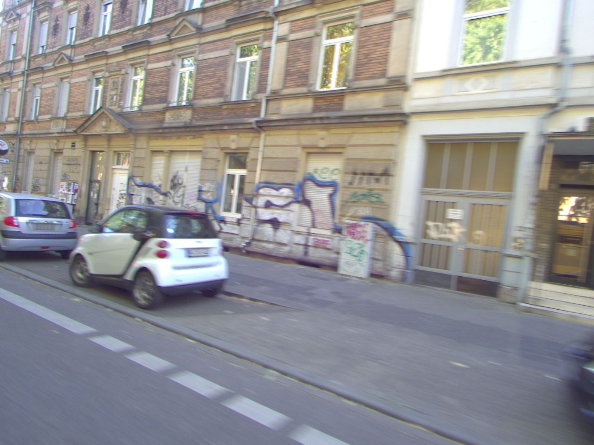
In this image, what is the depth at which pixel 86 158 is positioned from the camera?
60.1 ft

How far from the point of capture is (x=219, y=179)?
1354 cm

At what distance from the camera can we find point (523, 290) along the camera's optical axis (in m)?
7.97

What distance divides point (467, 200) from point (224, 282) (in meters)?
6.33

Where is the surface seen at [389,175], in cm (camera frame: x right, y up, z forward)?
(248, 121, 987)

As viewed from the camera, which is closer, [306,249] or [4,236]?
[4,236]

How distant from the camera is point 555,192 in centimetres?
805

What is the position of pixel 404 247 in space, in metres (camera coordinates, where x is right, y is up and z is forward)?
(2.79, -0.63, 9.50)

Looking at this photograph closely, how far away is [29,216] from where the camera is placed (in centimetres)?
928

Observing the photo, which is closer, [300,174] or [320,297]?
[320,297]

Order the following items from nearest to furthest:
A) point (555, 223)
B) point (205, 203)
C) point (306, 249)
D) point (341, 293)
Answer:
1. point (341, 293)
2. point (555, 223)
3. point (306, 249)
4. point (205, 203)

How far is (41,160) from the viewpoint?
20.6 m

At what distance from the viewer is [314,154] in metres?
11.5

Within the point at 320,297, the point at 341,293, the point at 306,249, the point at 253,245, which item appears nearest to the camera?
the point at 320,297

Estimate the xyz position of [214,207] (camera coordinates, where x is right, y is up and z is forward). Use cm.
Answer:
(-304, 52, 1351)

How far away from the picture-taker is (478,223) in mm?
8983

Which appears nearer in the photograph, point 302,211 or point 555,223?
point 555,223

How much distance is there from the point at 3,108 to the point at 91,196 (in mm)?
11385

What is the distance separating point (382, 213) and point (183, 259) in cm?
586

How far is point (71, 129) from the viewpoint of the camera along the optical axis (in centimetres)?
1909

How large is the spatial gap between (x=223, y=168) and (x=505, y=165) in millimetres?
9091

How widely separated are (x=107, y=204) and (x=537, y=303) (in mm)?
17075

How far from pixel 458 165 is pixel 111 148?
15.1 m
